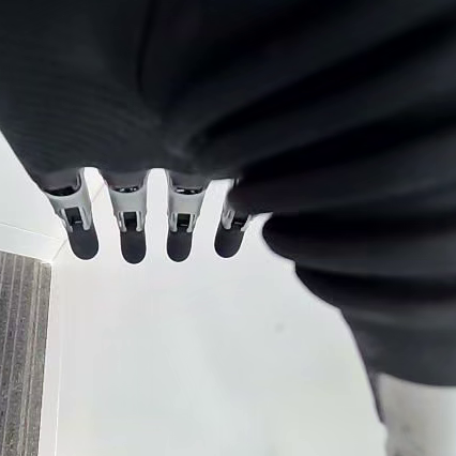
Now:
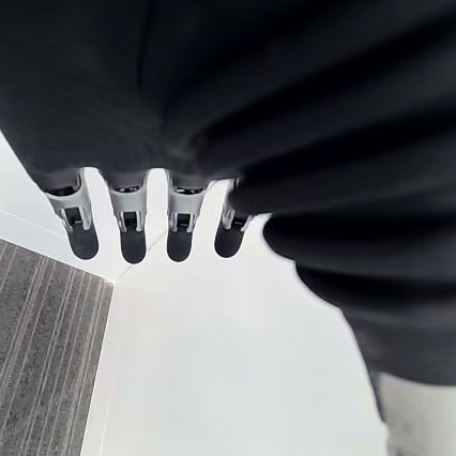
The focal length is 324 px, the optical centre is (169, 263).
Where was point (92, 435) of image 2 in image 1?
[48, 421]
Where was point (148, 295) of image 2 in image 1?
[87, 273]
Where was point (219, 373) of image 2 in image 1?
[159, 342]
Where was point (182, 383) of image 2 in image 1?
[126, 358]
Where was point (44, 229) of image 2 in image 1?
out of view
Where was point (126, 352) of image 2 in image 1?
[72, 334]
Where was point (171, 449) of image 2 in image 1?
[122, 423]
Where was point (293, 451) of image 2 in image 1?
[227, 409]
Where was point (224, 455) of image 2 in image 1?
[169, 422]
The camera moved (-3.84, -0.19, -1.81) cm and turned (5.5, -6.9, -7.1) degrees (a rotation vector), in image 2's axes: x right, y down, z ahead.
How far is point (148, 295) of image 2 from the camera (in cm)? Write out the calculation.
Same point in image 1: (87, 273)
Lens distortion: small
Without the rotation = (87, 273) rotated by (-5.5, 6.9, 7.1) degrees = (125, 296)
Parallax in x = 125 - 148 = -23 px
Pixels from centre = 125 - 169 = -44 px
Depth = (focal length * move right - pixels from centre * move ahead) / parallax = (324 * (-3.84) - (-44) * (-1.81)) / (-23) = (-1244.16 - 79.64) / (-23) = -1323.8 / (-23) = 57.6 cm
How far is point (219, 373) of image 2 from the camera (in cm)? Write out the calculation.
Same point in image 1: (159, 342)
Lens distortion: small
Without the rotation = (159, 342) rotated by (-5.5, 6.9, 7.1) degrees = (186, 377)
Parallax in x = 186 - 219 = -33 px
Pixels from centre = 186 - 169 = 17 px
Depth = (focal length * move right - pixels from centre * move ahead) / parallax = (324 * (-3.84) - 17 * (-1.81)) / (-33) = (-1244.16 - (-30.77)) / (-33) = -1213.39 / (-33) = 36.8 cm
